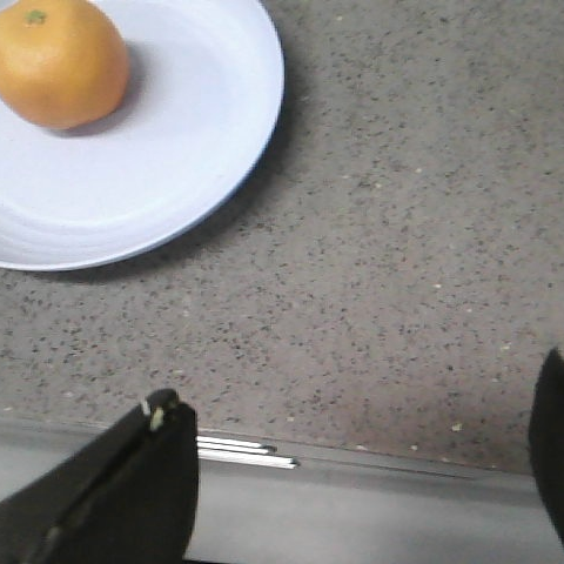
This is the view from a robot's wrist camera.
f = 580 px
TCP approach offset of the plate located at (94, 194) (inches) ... 8.8
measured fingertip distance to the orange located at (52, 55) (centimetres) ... 27.0
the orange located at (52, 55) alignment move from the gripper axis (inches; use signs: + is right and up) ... (-6.0, 2.7)
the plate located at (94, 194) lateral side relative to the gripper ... left
